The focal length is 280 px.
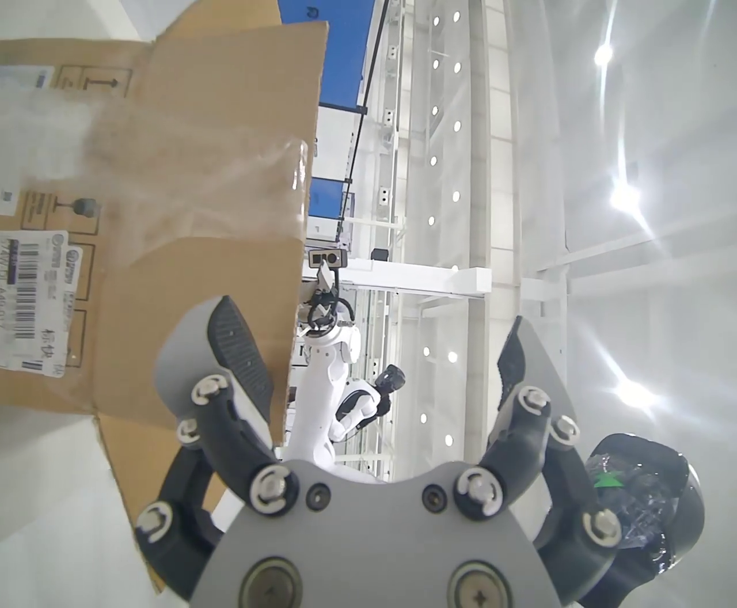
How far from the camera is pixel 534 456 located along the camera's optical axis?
0.066 meters

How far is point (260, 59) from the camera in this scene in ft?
0.507

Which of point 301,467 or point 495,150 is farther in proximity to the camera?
point 495,150

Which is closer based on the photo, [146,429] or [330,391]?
[146,429]

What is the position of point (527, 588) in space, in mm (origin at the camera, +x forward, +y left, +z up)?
(43, -26, -49)

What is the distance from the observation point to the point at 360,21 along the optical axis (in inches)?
74.76

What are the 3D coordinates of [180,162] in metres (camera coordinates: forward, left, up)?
(0.152, 0.112, 0.081)

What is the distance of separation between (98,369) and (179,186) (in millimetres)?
113

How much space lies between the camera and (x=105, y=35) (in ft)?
0.900

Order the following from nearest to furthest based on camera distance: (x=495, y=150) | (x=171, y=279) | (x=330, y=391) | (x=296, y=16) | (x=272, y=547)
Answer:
(x=272, y=547), (x=171, y=279), (x=330, y=391), (x=296, y=16), (x=495, y=150)

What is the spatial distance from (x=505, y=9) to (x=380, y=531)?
290.80 inches

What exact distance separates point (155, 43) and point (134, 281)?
0.154 meters

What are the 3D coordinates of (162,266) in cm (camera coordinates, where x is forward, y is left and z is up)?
(14.9, 11.9, 2.1)

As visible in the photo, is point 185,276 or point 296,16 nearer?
point 185,276

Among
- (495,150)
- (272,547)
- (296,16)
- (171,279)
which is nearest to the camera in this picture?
(272,547)

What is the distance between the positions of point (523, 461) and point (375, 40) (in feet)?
9.653

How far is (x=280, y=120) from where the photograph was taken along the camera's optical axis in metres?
0.155

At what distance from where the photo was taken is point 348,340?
1.704ft

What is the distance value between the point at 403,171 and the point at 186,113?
21.987 feet

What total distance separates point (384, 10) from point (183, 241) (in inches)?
105.76

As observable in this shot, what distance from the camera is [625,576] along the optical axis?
31.6cm

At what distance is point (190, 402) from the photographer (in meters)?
0.075

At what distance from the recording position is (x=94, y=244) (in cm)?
14.9
